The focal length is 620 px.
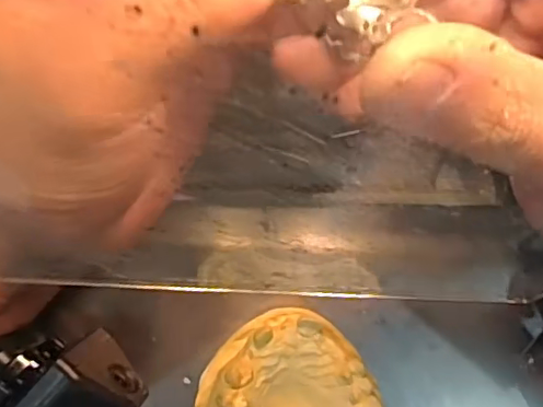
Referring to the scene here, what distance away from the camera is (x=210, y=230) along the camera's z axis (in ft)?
0.788

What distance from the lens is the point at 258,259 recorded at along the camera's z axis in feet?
0.801

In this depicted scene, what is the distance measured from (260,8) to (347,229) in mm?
130

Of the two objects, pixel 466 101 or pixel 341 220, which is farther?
pixel 341 220

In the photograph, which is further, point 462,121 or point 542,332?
point 542,332

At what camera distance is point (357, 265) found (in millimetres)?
253

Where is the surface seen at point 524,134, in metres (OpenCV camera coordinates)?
(0.048, -0.013, 0.116)

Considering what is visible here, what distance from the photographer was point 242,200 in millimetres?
242

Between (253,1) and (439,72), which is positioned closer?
(439,72)

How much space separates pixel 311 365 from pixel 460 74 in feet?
0.460

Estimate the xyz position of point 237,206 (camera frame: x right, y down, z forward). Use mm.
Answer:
(-13, 1, 242)

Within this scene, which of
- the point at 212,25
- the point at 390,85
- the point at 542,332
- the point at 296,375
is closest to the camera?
the point at 390,85

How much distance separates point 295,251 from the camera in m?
0.247

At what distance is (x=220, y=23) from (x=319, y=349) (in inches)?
4.99

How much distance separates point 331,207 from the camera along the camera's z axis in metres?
0.250

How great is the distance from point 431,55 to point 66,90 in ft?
0.248

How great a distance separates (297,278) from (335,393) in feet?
0.160

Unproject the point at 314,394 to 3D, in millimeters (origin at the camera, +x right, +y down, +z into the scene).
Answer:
(16, 72, 229)

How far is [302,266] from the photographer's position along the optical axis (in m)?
0.247

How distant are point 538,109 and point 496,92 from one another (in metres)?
0.011

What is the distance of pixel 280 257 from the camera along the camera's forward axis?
245 mm

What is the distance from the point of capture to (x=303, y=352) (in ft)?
0.719

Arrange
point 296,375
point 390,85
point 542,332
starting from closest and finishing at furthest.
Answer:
point 390,85 → point 542,332 → point 296,375
